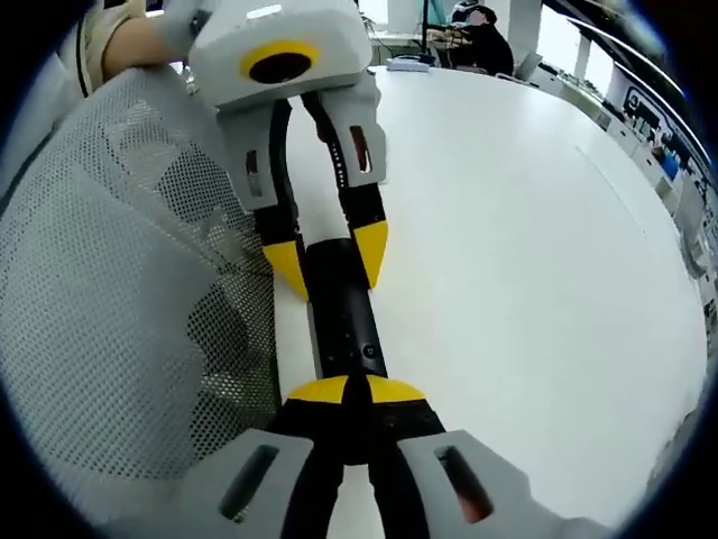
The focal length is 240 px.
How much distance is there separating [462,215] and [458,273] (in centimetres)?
6.2

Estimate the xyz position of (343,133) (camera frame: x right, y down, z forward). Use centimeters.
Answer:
(-0.7, -7.5, 11.4)

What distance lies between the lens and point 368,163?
12.4 cm

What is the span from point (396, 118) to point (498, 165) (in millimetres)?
163

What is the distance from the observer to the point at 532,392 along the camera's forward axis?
4.58 inches

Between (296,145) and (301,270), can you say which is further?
(296,145)

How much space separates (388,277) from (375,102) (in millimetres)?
118

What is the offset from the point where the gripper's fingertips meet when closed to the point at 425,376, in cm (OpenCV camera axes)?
(3.2, 1.3, 0.7)

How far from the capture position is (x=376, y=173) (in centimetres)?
12.5

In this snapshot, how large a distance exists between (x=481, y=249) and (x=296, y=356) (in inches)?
6.47

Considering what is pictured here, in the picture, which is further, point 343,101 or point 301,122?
point 301,122

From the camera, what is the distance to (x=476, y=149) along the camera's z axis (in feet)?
0.817

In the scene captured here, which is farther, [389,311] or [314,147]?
[314,147]

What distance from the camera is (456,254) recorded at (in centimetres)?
17.6

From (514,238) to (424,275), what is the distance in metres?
0.099

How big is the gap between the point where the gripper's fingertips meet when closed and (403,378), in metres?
0.023

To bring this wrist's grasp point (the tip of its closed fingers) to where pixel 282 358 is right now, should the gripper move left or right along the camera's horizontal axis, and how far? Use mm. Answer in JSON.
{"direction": "left", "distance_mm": 62}

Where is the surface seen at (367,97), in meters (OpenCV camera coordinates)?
(0.006, -0.094, 0.105)

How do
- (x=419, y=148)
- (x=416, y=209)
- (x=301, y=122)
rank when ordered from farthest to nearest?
(x=301, y=122) > (x=419, y=148) > (x=416, y=209)

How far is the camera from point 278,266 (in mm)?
140

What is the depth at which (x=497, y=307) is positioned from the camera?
0.497ft

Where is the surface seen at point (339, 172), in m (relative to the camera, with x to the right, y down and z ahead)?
(-0.010, -0.056, 0.128)

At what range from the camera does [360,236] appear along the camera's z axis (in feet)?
0.455

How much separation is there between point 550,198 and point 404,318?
23.7 centimetres

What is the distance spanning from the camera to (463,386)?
12.8cm

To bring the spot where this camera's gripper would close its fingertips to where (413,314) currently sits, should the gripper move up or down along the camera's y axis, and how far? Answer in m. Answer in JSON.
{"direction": "up", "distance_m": 0.024}

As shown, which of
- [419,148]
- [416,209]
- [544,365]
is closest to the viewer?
[544,365]
